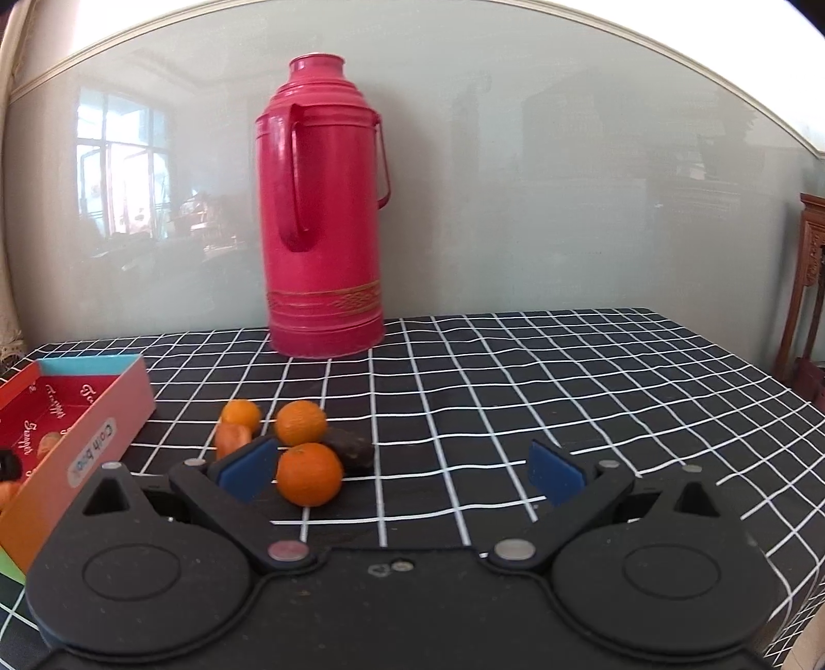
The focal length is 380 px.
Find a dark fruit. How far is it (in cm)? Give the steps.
Position in the image: (356, 452)
Endpoints: (321, 438), (372, 464)
Size in pixels = √((372 - 321)² + (464 - 438)²) = 57 px
Actual size ≈ 3.8 cm
Depth = focal length × actual size / size in pixels = 380 × 3.8 / 57 = 25.3 cm
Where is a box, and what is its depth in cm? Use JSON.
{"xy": [98, 401], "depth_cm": 21.6}
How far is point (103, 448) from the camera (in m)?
0.22
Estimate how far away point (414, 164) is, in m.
0.50
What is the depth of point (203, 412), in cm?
31.8
